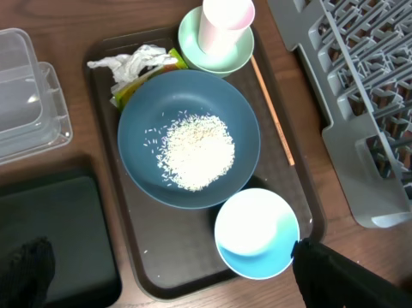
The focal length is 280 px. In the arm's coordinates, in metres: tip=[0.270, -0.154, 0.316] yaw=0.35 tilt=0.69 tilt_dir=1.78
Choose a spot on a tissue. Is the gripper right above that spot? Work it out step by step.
Tissue: at (129, 64)
Going straight down, the gripper lands at: (145, 226)
Offset right in the picture ≈ -0.033 m
Offset up in the picture ≈ 0.234 m
Picture right, in the arm's axes = (cos(yaw), sin(yaw)) = (cos(0.35), sin(0.35)) = (0.939, 0.343)
Picture up, in the arm's axes = (-sin(yaw), cos(yaw)) = (-0.343, 0.939)
Move = offset right × picture right + offset up × picture up = -0.033 × (0.939, 0.343) + 0.234 × (-0.343, 0.939) = (-0.111, 0.208) m
Goal = tip + move = (0.270, -0.154) + (-0.111, 0.208) = (0.159, 0.054) m
Distance to move = √((-0.111)² + 0.208²) = 0.236 m
Lined up (within 0.02 m)? 0.236 ≥ 0.02, so no
